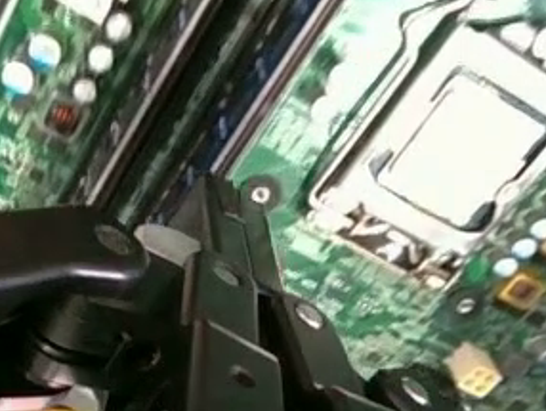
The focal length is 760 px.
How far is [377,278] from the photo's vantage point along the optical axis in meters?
0.233

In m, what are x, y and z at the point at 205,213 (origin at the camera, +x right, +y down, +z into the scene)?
(-0.014, 0.002, 0.151)

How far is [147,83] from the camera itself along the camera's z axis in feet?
0.581

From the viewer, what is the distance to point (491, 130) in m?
0.210

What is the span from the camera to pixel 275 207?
218 mm

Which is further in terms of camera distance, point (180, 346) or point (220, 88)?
point (220, 88)

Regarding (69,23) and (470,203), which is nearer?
(69,23)

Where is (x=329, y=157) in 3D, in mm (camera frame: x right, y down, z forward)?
(15, -13, 213)

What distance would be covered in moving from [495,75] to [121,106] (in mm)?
94

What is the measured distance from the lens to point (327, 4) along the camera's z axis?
182 millimetres

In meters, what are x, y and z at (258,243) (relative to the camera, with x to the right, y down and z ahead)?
(-0.003, 0.008, 0.150)

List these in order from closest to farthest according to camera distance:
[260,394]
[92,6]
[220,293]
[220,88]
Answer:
[260,394]
[220,293]
[92,6]
[220,88]

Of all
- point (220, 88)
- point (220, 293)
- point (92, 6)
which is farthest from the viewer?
point (220, 88)

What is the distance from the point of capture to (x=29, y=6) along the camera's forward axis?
0.596 feet

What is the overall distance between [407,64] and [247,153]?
0.153 ft

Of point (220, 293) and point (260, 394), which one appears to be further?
point (220, 293)

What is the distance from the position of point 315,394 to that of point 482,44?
0.123 metres

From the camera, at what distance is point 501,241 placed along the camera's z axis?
0.228 meters

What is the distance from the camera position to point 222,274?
0.407 feet

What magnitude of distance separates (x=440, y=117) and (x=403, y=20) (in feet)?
0.088

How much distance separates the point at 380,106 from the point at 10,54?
9.6cm

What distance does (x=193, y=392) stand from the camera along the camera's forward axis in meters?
0.085

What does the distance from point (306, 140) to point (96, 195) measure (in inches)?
2.30
